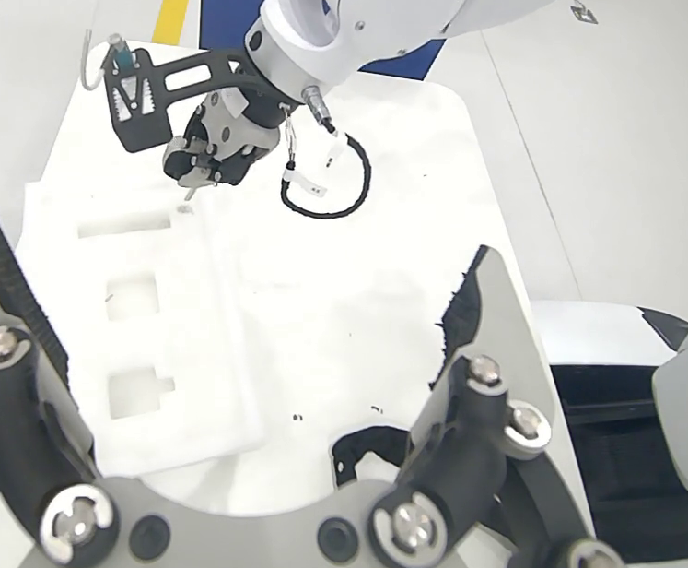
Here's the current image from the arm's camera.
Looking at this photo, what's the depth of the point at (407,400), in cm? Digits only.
48.5
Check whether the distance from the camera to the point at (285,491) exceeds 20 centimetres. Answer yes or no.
Yes.
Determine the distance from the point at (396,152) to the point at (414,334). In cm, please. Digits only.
27.3
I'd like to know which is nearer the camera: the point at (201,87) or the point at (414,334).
point at (201,87)
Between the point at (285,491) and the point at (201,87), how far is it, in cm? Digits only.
34.5
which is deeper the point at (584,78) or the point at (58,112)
point at (584,78)
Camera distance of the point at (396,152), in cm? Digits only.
64.7
